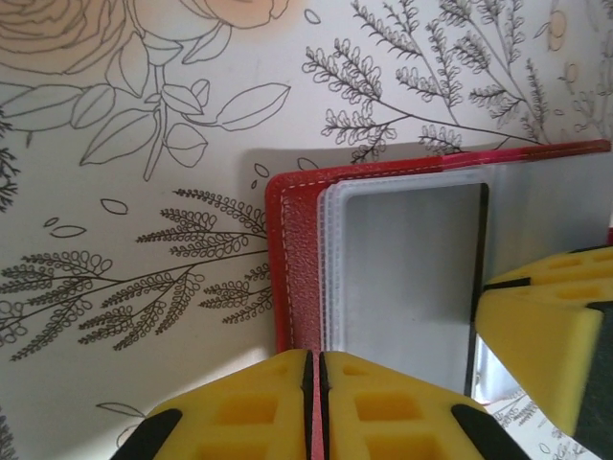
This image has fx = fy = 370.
Question: Now determine: pixel (106,278) or pixel (459,62), which is farther from the camera?
A. pixel (459,62)
B. pixel (106,278)
Answer: A.

Question: Can you tell how far pixel (145,288) is from the camera?
A. 8.7 cm
B. 4.1 cm
C. 18.3 cm
Answer: A.

Question: Check if pixel (22,237) is closer to camera than pixel (374,251).
A. Yes
B. No
Answer: A.

Question: Camera distance of the flat red folding card holder at (295,259)?
A. 6.6 cm
B. 9.7 cm
Answer: B.

Question: What's the camera's distance to pixel (215,177)?
A. 5.2 cm
B. 8.9 cm
Answer: B.

Question: Pixel (182,415) is how far from the camera?
A. 3.6 cm
B. 6.2 cm
C. 2.0 cm
Answer: B.

